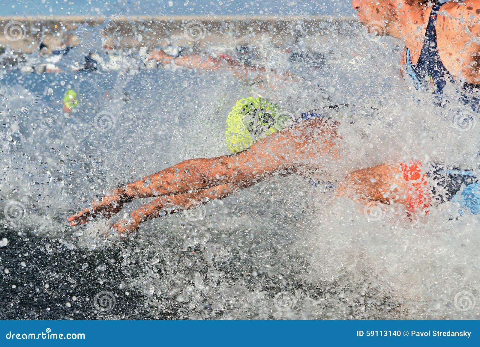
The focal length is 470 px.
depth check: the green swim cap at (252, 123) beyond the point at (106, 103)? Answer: No.
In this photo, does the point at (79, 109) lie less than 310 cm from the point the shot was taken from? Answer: Yes.
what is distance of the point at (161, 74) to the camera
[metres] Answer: 1.717
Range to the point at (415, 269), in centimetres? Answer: 127.6
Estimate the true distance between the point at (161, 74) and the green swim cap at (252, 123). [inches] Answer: 21.2
